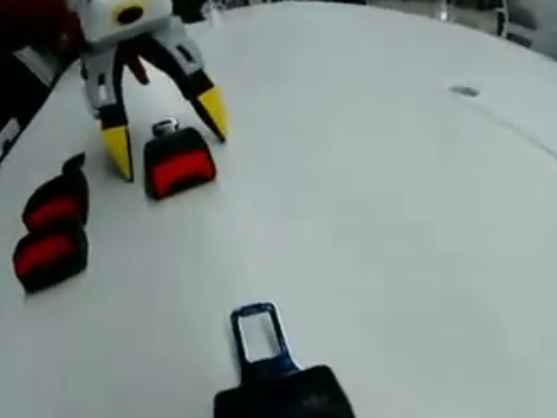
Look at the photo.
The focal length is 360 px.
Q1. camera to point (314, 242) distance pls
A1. about 202 millimeters

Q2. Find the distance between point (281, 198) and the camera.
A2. about 239 millimeters

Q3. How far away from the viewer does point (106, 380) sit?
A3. about 143 millimeters

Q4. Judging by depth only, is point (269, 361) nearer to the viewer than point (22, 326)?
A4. yes

